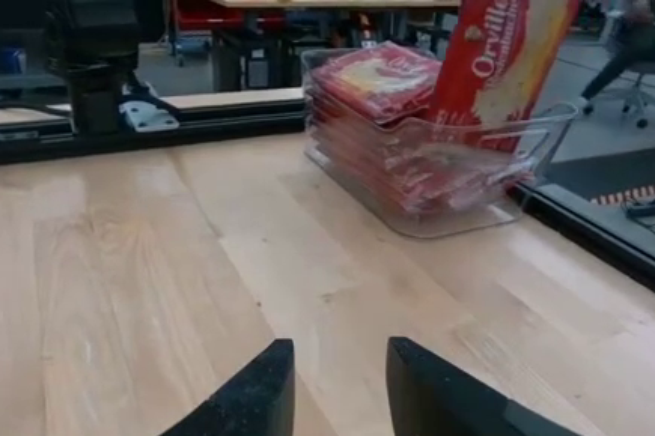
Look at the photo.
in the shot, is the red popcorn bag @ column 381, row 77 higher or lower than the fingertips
Higher.
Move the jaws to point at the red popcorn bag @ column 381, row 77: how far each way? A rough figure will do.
0.06 metres right, 0.07 metres up.
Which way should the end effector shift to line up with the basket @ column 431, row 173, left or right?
Right.
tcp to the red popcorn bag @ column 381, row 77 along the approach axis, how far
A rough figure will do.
0.35 metres.
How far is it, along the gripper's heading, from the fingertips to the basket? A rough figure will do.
0.32 metres.
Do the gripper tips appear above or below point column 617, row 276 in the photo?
Below.
